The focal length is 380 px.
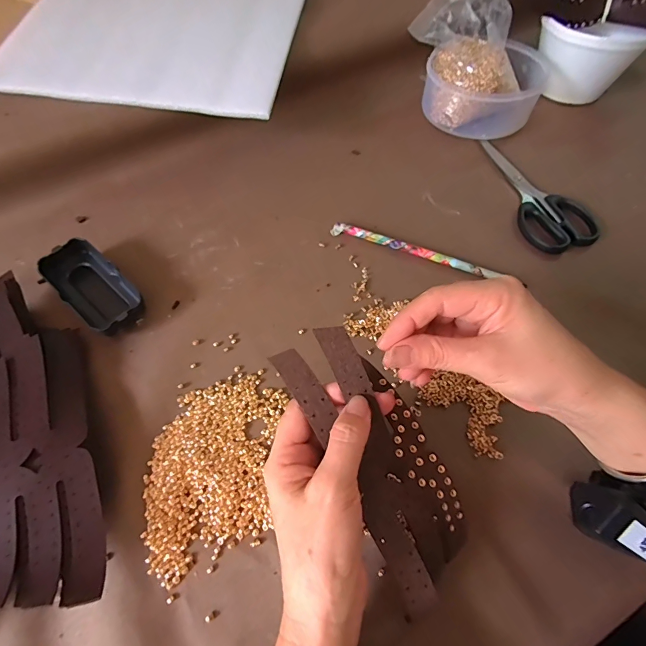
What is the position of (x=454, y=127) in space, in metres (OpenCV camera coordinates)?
(0.169, -0.252, 0.507)

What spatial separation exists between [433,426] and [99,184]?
42.6 cm

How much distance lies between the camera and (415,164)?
1.564 ft

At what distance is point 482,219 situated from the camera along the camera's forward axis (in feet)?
1.44

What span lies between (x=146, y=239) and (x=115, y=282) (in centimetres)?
6.5

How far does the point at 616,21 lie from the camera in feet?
1.70

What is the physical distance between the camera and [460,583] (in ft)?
0.84

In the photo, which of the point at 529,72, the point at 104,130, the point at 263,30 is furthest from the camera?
the point at 529,72

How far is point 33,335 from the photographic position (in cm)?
31.0

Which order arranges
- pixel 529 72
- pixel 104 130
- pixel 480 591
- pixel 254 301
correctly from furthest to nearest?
pixel 529 72 > pixel 104 130 > pixel 254 301 > pixel 480 591

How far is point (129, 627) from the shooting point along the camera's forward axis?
0.24 metres

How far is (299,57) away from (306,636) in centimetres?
56.0

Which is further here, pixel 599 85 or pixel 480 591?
pixel 599 85

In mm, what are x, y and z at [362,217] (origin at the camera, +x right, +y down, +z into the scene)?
(44, -120, 440)

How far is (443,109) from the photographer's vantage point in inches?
19.68

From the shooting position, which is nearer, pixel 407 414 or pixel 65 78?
pixel 407 414

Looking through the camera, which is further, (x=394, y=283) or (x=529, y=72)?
(x=529, y=72)

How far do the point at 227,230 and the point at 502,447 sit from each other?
0.34 meters

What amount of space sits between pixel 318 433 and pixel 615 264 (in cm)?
37.8

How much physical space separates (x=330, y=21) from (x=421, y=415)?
0.50m

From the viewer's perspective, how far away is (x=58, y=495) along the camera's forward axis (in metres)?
0.25

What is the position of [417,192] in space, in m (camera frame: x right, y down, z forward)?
(0.111, -0.152, 0.456)

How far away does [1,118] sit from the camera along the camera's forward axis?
0.41 meters
